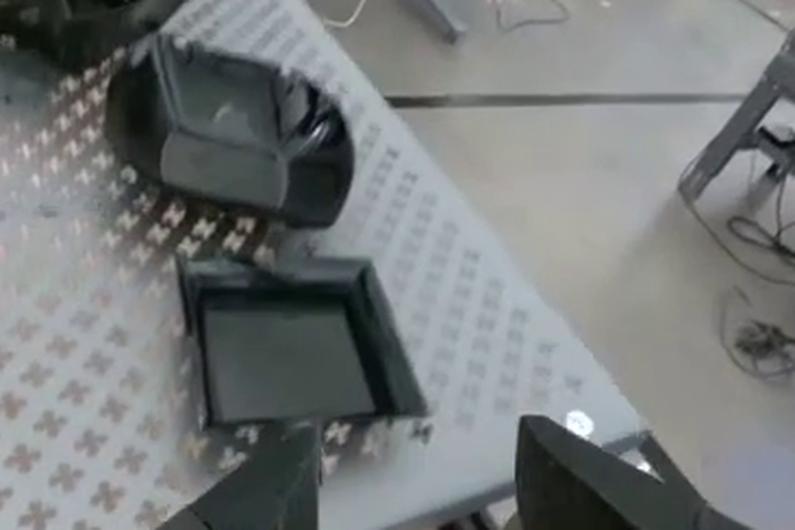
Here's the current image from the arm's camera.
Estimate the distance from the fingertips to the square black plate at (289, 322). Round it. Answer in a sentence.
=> The straight-line distance between the gripper tips and the square black plate is 12 cm.
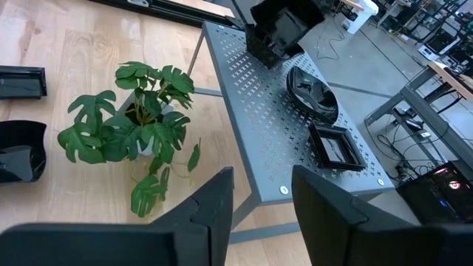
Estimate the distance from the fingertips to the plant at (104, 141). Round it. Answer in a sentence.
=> The straight-line distance between the gripper tips and the plant is 24 cm.
